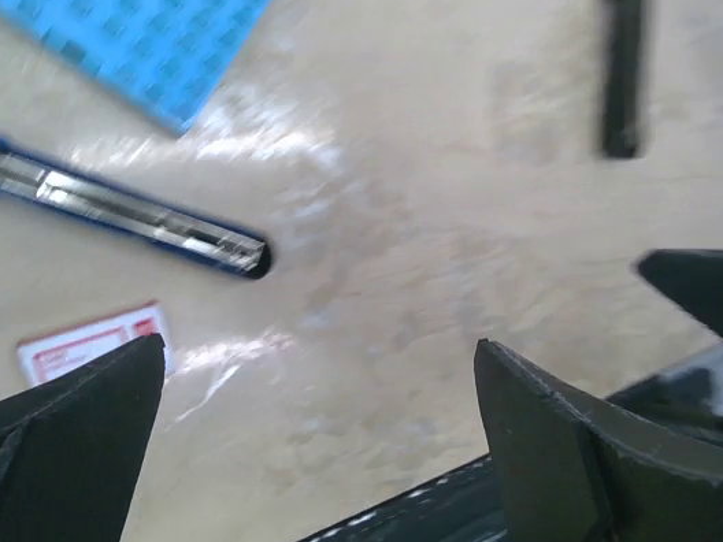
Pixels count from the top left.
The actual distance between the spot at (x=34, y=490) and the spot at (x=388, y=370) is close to 29.5 centimeters.
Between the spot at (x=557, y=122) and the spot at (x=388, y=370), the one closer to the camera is the spot at (x=388, y=370).
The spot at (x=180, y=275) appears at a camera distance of 29.8 centimeters.
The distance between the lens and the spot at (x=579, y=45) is 44.2 centimeters.
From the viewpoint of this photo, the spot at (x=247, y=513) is 32.5 centimeters away.
